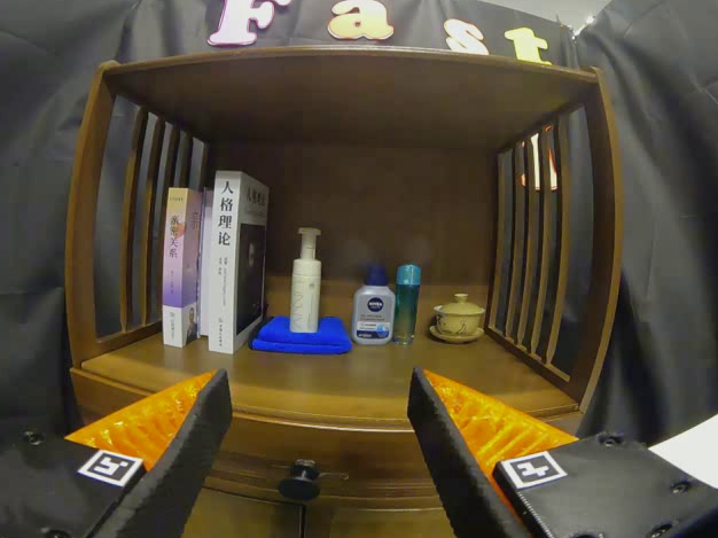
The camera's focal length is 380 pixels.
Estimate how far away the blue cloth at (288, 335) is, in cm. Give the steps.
Actual size: about 12.5 cm
Opposite edges: (255, 335), (346, 335)
Size in the image = 346 - 255 = 91 px
Distance from the camera = focal length * actual size / size in the image = 380 * 12.5 / 91 = 52.2 cm
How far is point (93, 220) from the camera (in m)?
0.351
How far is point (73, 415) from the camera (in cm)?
70.0
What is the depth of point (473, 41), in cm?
141.8
